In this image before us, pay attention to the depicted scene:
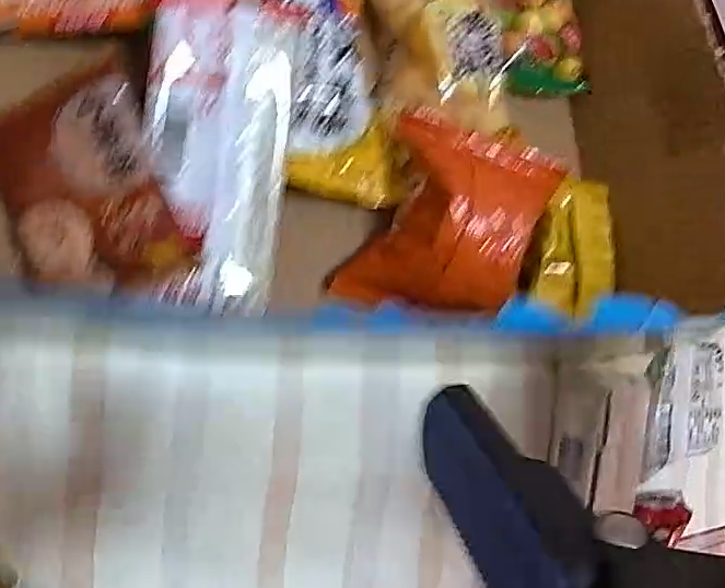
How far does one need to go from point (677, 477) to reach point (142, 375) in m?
0.332

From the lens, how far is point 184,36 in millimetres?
231

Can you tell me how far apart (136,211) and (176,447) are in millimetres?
93

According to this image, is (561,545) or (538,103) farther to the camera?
(538,103)

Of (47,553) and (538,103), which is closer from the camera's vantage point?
(47,553)

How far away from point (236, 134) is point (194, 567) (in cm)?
17.1

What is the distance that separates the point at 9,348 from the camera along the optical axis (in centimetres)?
22.1

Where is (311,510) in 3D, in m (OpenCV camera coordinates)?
(-0.018, 0.090, 0.271)

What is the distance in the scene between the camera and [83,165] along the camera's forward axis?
0.218 meters

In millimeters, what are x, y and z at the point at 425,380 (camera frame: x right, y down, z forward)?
(29, 38, 296)

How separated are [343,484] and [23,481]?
0.425 ft

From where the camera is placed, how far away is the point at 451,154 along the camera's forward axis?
0.876ft

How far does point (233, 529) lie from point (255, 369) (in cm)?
6.6

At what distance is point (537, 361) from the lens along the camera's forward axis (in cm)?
33.2

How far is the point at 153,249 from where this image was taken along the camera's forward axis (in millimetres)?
221

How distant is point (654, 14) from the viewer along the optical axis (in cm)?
31.6

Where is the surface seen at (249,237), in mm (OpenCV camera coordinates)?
(-41, -21, 244)

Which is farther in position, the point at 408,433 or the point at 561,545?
the point at 408,433

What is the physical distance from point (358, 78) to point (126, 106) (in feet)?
0.318

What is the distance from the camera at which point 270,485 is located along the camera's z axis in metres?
0.263

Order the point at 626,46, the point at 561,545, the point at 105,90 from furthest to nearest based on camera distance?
the point at 626,46, the point at 105,90, the point at 561,545

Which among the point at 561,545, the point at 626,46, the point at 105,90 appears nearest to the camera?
the point at 561,545

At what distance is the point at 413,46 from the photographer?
0.297 metres
